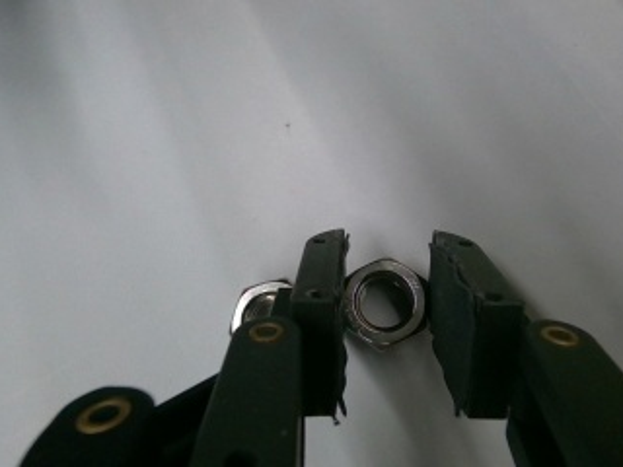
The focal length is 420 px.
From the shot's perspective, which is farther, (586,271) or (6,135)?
(6,135)

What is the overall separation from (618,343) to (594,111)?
0.067 meters

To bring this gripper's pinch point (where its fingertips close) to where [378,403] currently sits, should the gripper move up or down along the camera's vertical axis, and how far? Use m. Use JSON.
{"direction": "down", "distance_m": 0.037}

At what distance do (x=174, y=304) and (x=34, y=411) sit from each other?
48 millimetres

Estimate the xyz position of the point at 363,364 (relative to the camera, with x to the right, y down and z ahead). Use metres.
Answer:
(0.013, 0.033, 0.106)

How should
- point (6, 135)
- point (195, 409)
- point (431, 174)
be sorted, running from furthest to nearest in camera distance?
1. point (6, 135)
2. point (431, 174)
3. point (195, 409)

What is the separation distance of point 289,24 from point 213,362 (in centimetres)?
11.5

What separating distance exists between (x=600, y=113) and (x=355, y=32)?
0.082 metres

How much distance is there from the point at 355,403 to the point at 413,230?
49mm

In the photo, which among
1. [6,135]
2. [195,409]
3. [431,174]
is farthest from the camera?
[6,135]

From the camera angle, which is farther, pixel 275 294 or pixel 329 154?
pixel 329 154

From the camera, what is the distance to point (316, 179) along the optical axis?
129 millimetres

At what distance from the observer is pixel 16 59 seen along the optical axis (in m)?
0.168

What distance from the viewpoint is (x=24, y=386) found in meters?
0.128

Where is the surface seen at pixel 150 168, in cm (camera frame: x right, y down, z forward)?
(-5.2, -2.1, 14.2)

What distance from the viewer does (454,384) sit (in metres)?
0.076

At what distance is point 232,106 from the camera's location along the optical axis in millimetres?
144

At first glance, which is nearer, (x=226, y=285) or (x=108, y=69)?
(x=226, y=285)

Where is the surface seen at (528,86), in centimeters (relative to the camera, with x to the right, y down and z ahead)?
(6.7, -4.6, 12.5)

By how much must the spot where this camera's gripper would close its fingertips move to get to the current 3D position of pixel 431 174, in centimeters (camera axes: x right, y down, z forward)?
(1.7, -2.4, 1.2)

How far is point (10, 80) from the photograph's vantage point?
0.166 m

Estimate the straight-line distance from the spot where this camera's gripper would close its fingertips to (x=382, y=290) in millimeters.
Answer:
17

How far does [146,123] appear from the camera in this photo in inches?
5.83

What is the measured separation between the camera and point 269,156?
0.135 metres

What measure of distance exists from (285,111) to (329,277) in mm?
77

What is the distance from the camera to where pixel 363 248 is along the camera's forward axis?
0.120 m

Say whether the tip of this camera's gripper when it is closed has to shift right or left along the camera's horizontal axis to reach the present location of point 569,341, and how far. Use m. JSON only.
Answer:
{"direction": "right", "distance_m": 0.021}
